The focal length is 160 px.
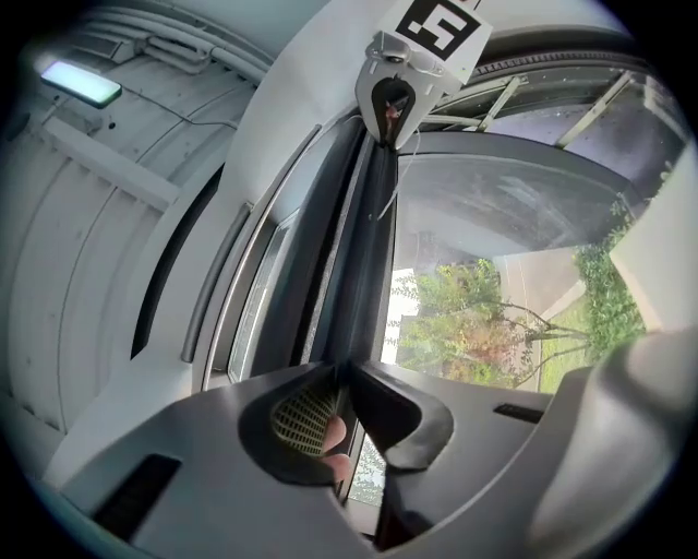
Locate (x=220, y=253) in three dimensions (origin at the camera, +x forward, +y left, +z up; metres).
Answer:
(0.594, 0.532, 0.111)

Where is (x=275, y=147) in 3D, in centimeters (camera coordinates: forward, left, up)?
(41.5, 22.6, 41.9)

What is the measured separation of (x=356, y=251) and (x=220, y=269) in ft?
2.305

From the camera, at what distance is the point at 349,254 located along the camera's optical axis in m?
0.126

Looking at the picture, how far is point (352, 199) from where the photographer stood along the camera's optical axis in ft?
0.457

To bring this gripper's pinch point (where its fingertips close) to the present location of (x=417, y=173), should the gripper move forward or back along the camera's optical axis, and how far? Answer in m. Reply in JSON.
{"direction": "forward", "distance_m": 0.196}

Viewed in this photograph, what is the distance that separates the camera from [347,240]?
12.9 centimetres

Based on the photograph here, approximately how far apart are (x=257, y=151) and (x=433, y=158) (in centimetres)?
53.2

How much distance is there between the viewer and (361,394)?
0.088 m

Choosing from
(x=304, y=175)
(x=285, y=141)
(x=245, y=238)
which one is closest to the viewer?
(x=245, y=238)

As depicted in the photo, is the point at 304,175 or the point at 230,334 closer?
the point at 304,175

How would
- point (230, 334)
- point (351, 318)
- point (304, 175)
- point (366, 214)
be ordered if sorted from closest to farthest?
1. point (351, 318)
2. point (366, 214)
3. point (304, 175)
4. point (230, 334)

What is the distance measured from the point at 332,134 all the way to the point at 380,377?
1.635ft

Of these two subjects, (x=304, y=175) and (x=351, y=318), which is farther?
(x=304, y=175)

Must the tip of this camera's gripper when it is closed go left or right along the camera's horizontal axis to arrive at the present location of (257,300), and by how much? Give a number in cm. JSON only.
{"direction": "left", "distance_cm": 37.9}

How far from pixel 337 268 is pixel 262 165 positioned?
24.23 inches

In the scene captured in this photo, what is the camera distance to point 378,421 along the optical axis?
0.073 m

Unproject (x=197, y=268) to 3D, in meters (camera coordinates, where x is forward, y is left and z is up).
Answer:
(0.536, 0.606, 0.049)

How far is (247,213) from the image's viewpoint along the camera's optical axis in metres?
0.683

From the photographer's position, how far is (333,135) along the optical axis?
33.8 cm

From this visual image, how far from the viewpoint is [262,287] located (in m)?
0.658

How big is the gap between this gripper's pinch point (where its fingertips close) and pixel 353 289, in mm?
47

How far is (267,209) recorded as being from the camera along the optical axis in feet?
0.739

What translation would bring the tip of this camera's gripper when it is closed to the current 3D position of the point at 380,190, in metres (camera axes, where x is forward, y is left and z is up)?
(0.034, -0.024, 0.139)

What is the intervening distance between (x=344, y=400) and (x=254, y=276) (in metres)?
0.739

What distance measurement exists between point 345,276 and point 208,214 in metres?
0.813
